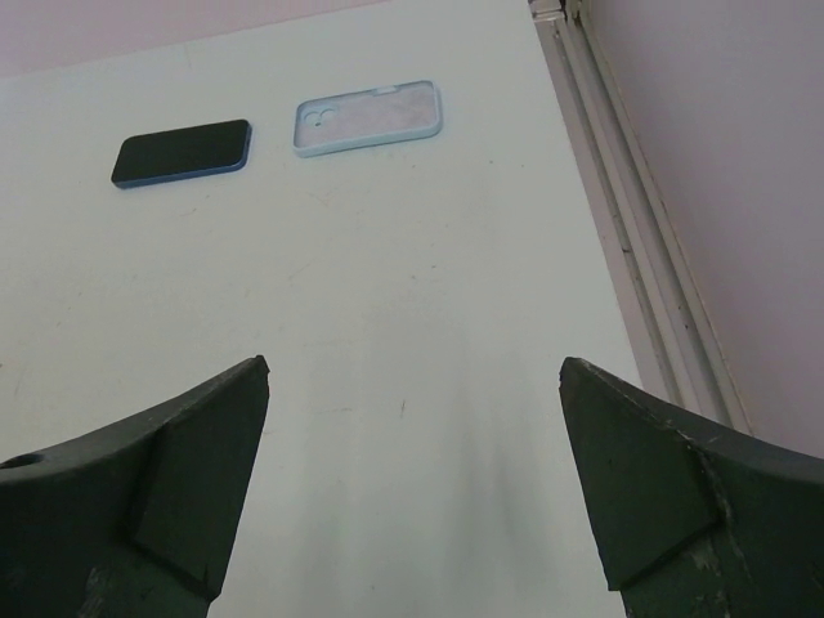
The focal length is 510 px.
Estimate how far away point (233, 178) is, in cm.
50.4
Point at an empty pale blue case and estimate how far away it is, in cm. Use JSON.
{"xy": [370, 116], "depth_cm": 51.2}
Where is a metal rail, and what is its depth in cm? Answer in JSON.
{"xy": [631, 258], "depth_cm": 40.8}
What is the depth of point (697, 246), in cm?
38.0
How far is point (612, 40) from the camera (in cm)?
50.3
